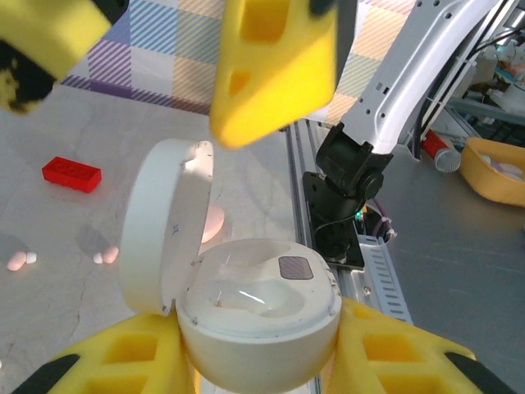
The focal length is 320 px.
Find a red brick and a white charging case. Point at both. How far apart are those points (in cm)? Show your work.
Red brick: pixel (72, 173), depth ≈ 42.5 cm
White charging case: pixel (258, 304), depth ≈ 6.7 cm
Difference in the image plane ≈ 25.2 cm
Depth difference = 42.5 − 6.7 = 35.8 cm
Straight-line distance = √(difference in the image plane² + depth difference²) = √(25.2² + 35.8²) = 43.8 cm
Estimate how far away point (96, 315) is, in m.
0.320
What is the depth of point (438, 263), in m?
0.491
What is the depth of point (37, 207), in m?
0.398
